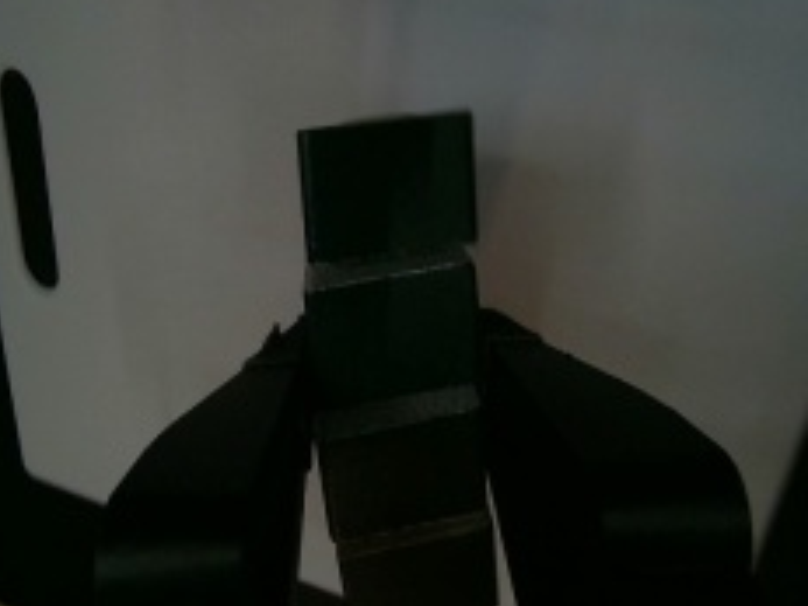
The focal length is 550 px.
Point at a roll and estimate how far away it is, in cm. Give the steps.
Position in the image: (397, 352)
Edge pixels: (310, 340), (473, 319)
Size in the image = √((473 - 310)² + (340 - 319)²) = 164 px
Physical size ≈ 3.4 cm
Depth = focal length × physical size / size in the image = 550 × 3.4 / 164 = 11.4 cm
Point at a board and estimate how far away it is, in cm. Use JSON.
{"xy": [610, 71], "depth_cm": 17.7}
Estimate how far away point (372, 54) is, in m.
0.198
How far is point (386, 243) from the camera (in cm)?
11.6
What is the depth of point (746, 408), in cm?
19.1
